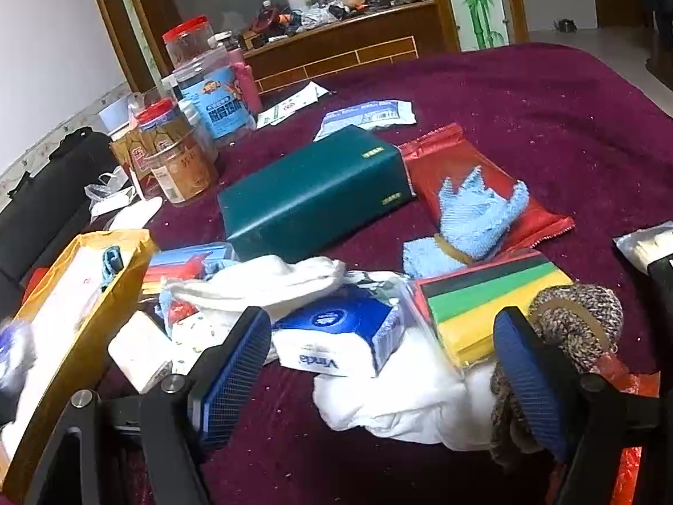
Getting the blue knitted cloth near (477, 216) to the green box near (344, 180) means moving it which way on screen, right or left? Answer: Left
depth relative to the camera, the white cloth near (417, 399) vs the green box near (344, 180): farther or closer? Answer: Closer
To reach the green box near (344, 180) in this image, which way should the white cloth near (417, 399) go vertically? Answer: Up
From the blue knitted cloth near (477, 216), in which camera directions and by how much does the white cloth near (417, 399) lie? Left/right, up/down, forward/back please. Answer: Left: 35 mm / down: 78 mm / back: 47 mm
